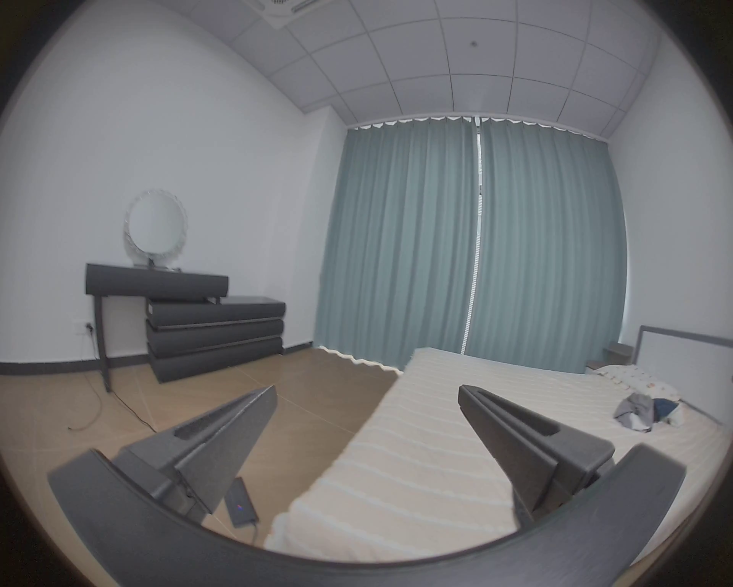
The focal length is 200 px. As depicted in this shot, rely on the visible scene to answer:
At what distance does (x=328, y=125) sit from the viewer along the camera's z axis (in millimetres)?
1887

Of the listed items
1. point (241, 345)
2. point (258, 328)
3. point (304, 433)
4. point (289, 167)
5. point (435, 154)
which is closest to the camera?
point (304, 433)

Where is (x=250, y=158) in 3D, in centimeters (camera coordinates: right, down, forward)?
(-112.5, -132.4, 153.0)

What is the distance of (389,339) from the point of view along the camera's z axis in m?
1.972

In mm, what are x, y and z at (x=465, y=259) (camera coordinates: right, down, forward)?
(910, -318, 1688)

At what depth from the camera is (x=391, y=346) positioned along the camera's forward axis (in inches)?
77.36

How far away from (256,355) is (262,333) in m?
0.209

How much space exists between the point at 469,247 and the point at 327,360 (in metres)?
1.801

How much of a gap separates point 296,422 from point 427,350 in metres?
1.055

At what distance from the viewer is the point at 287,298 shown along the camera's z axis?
1.904 meters

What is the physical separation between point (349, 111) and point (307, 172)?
1041mm

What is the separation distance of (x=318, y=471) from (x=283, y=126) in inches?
117.02

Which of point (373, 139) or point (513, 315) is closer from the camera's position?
point (513, 315)

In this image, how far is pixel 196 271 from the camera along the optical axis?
4.363ft

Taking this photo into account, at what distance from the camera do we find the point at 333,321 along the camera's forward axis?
2229 millimetres

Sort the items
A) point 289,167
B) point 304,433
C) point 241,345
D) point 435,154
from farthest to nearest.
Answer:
point 289,167
point 435,154
point 241,345
point 304,433

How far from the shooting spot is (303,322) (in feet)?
7.027

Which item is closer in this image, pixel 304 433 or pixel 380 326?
pixel 304 433

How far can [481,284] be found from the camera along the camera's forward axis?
1.626 meters

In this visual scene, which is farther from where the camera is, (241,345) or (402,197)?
(402,197)

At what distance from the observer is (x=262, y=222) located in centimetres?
185.7

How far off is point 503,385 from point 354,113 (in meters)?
3.051

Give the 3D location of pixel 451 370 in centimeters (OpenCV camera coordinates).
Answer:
(50.9, 45.4, 108.0)
